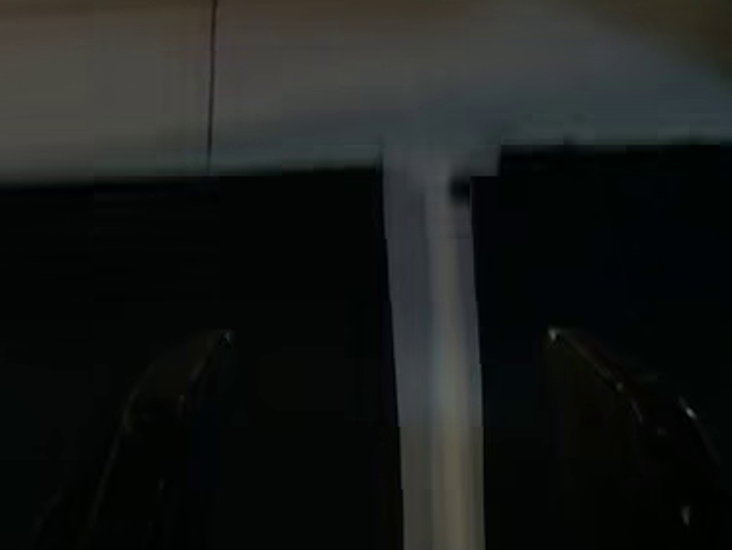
How far is point (646, 423) from where the picture was taken? Roughly is fine. about 9 cm
depth check: point (32, 16) vs point (609, 376), which is farther point (32, 16)
Range to point (157, 410)? Roughly is fine. about 8 cm
